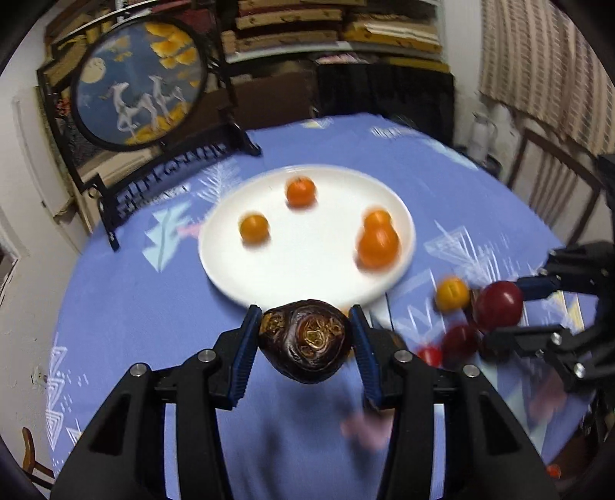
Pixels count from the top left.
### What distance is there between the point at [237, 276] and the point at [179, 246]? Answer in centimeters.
Approx. 13.3 centimeters

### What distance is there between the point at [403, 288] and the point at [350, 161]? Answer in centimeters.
Approx. 29.7 centimeters

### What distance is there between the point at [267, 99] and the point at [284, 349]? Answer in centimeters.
Approx. 124.1 centimeters

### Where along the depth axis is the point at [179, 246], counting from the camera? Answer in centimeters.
Approx. 31.3 centimeters

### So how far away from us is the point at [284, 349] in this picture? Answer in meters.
Approx. 0.097 meters

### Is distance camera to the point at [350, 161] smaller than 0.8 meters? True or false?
True

